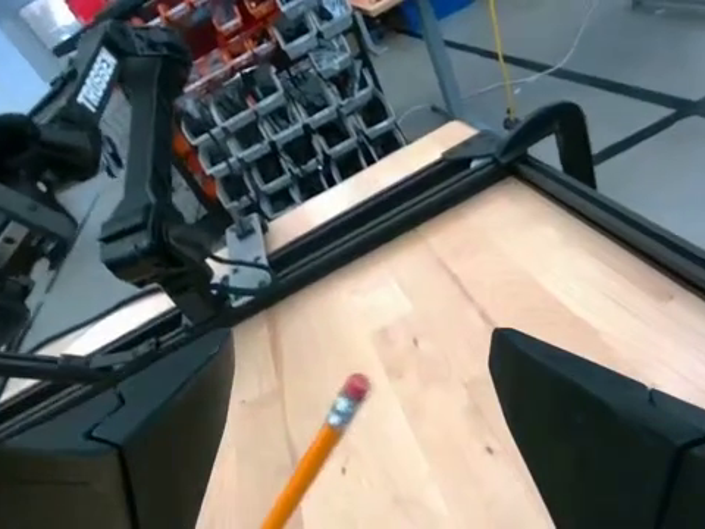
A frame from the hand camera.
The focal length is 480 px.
Does the surface at (x=93, y=362) lie beyond 98 cm of the camera? Answer yes or no.
No
please estimate depth for the surface at (x=423, y=482)
[cm] Roughly is fine.
31
Estimate depth: the surface at (x=535, y=479). [cm] Roughly is fine.
9
